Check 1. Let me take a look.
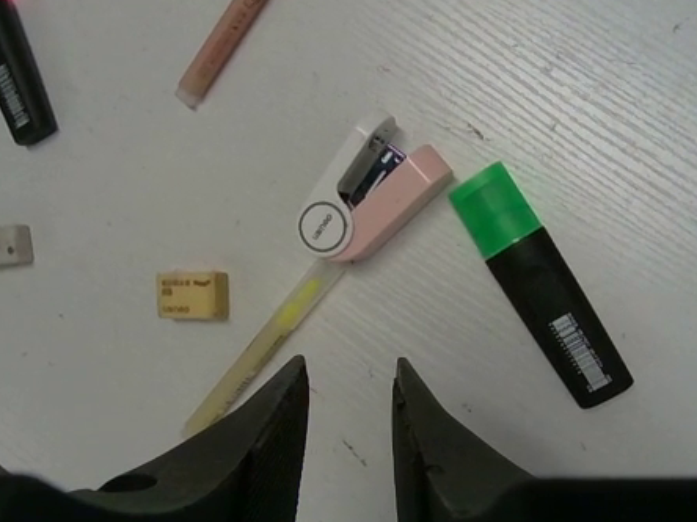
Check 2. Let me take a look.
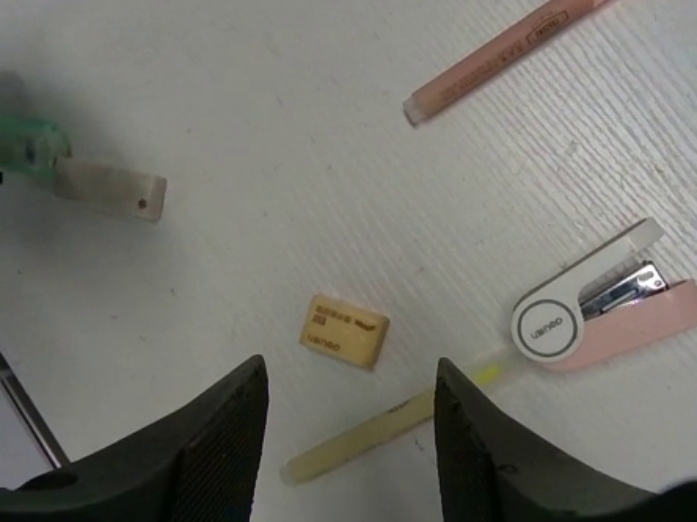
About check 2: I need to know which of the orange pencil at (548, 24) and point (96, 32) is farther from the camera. Point (96, 32).
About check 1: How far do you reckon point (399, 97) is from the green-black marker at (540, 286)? 10.3 cm.
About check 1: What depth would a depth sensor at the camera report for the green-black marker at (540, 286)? 24.1 cm.
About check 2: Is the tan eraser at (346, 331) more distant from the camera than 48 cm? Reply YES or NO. NO.
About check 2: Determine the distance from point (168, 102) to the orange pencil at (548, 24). 17.2 cm.
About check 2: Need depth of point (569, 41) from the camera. 24.3 cm.
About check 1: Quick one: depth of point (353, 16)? 28.1 cm.
